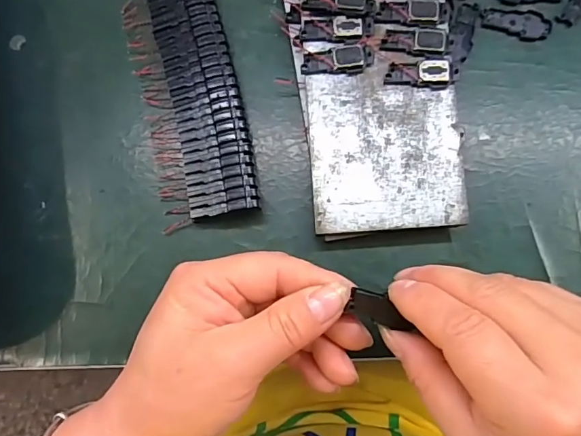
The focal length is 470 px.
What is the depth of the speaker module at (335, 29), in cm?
25.6
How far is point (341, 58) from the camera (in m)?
0.251
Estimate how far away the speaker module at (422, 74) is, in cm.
25.1
